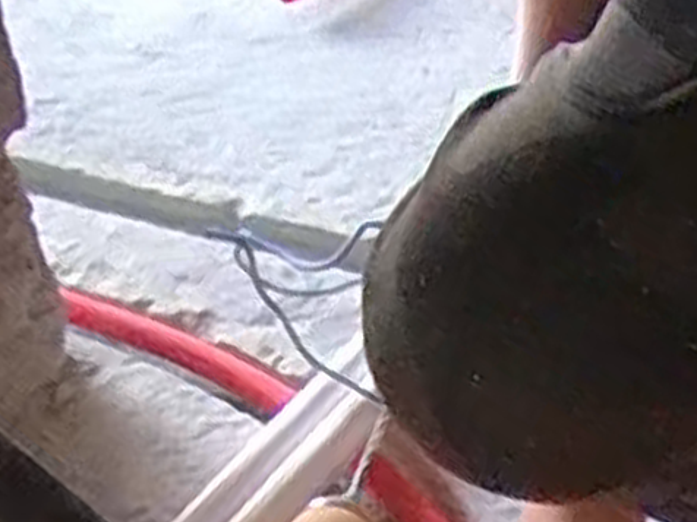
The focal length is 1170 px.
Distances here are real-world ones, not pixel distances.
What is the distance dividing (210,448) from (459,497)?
148mm

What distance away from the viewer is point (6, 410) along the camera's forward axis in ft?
2.318

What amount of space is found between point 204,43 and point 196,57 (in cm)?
3.6

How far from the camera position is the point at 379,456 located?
0.621 m

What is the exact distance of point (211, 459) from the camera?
662mm

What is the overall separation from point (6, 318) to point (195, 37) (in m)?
0.647

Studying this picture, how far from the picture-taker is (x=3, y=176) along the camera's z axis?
0.692 meters

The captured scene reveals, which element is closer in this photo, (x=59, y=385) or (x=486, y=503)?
(x=486, y=503)

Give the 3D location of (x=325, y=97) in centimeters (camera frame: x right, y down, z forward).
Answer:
(-2.2, -15.7, 111.6)

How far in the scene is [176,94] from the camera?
1.148 metres

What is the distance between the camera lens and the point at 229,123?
3.516 feet

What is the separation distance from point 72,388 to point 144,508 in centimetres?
13.5

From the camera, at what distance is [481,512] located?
59.8 cm

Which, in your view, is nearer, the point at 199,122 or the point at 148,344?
the point at 148,344

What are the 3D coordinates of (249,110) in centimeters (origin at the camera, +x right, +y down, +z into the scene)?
(-9.3, -14.2, 109.8)

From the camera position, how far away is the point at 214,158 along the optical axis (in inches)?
39.87

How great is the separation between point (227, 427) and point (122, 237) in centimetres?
27.0

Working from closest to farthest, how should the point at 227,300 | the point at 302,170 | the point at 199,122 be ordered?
the point at 227,300 → the point at 302,170 → the point at 199,122

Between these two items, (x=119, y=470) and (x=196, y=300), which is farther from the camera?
(x=196, y=300)

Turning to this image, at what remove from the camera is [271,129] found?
1057mm

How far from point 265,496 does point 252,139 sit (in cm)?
49.7

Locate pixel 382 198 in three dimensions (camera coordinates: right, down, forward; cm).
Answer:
(2.7, -5.0, 91.5)

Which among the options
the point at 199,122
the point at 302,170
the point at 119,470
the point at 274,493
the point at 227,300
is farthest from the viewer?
the point at 199,122
